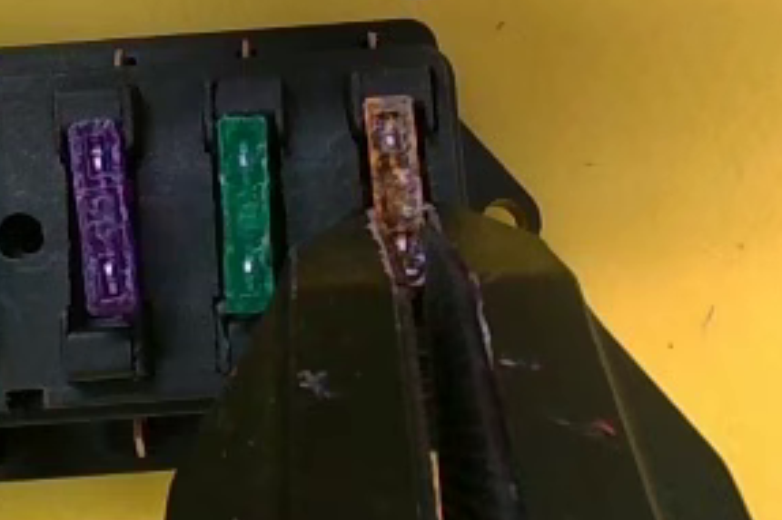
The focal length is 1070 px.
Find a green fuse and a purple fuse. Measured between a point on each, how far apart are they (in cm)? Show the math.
Green fuse: pixel (243, 137), depth ≈ 11.4 cm
Purple fuse: pixel (94, 140), depth ≈ 11.5 cm
Offset across the image ≈ 1.6 cm
Depth offset = 11.5 - 11.4 = 0.1 cm
Total distance = sqrt(offset across the image^2 + depth offset^2) = sqrt(1.6^2 + 0.1^2) = 1.6 cm
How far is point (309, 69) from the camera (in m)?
0.119
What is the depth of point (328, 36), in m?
0.126
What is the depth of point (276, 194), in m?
0.115
